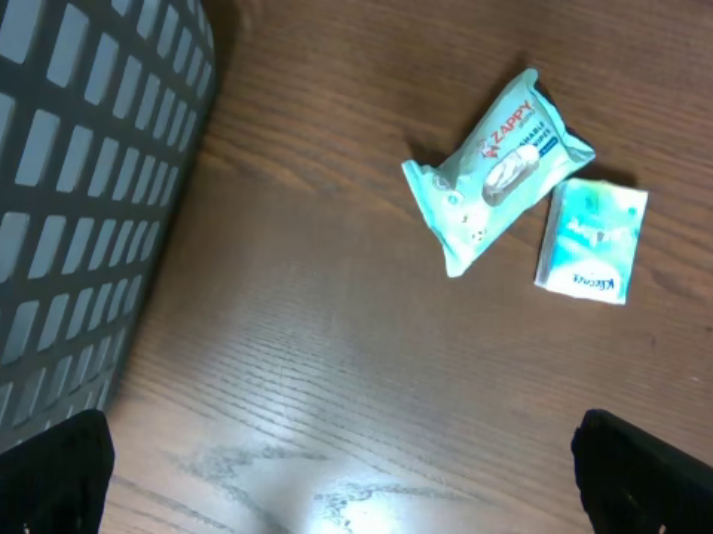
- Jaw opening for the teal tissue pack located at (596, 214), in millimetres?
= 54
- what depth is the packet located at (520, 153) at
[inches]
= 11.7
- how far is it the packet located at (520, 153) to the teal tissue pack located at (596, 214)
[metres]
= 0.063
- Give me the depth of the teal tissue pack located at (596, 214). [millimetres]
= 304
